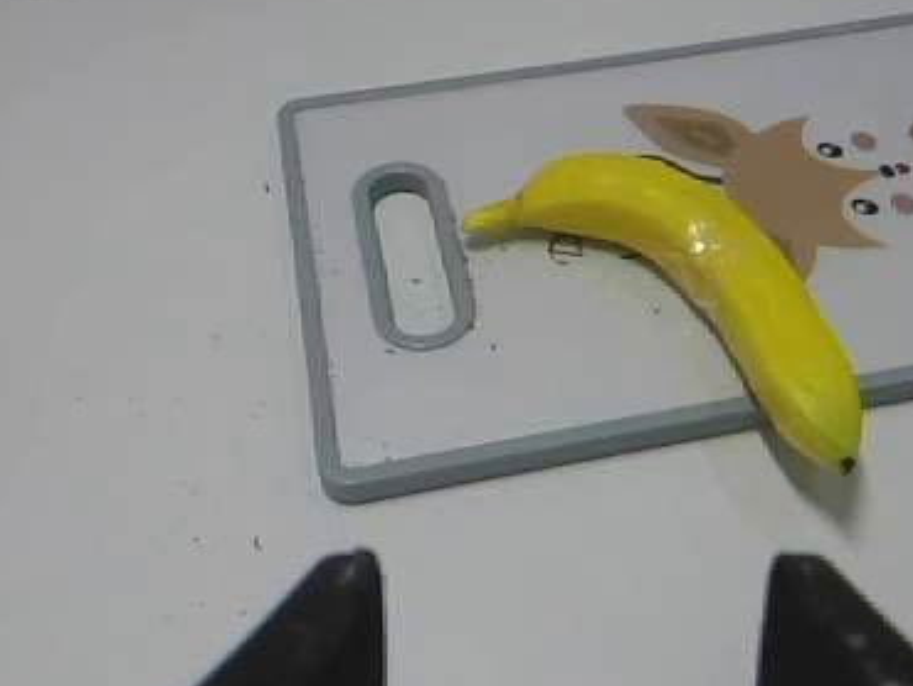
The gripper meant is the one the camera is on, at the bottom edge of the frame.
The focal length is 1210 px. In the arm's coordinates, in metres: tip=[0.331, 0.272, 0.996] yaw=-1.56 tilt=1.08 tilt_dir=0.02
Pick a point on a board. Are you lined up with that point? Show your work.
Board: pixel (497, 405)
Going straight down, the gripper lands: below the image
Error right in the image ≈ -0.026 m
Error up in the image ≈ 0.216 m
Image right, in the arm's axes = (cos(yaw), sin(yaw)) = (cos(-1.56), sin(-1.56)) = (0.011, -1.000)
Image up, in the arm's axes = (-sin(yaw), cos(yaw)) = (1.000, 0.011)
Move = error right × image right + error up × image up = -0.026 × (0.011, -1.000) + 0.216 × (1.000, 0.011) = (0.216, 0.028) m
Goal = tip + move = (0.331, 0.272) + (0.216, 0.028) = (0.547, 0.300) m
Length of the move = √(0.216² + 0.028²) = 0.218 m
Lined up (within 0.02 m)? 0.218 ≥ 0.02, so no
